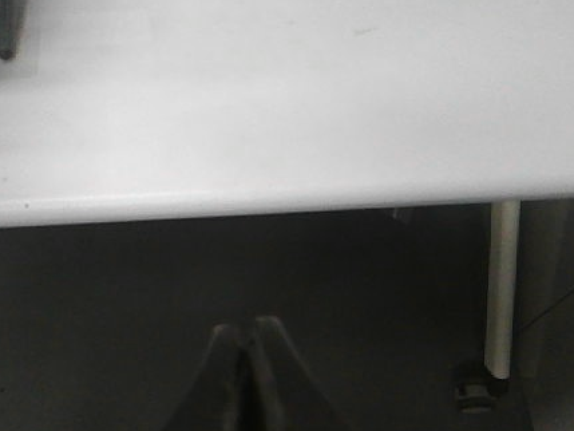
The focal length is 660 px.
depth offset the spot at pixel (324, 269) relative to the spot at pixel (462, 18): 69.7 cm
depth offset the spot at pixel (427, 382) relative to the spot at pixel (550, 38): 63.4 cm
the spot at pixel (36, 416)–the spot at pixel (427, 382) distance: 62.9 cm
